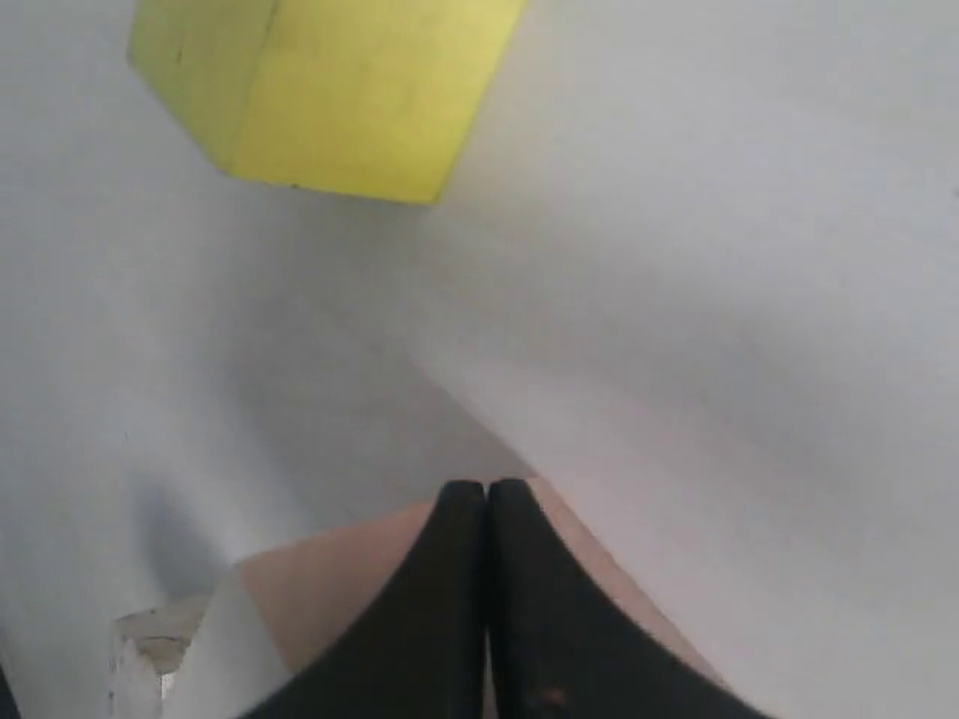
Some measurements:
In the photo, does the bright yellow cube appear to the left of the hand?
Yes.

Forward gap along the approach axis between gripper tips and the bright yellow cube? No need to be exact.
The gripper's remaining advance to be level with the bright yellow cube is 3 in.

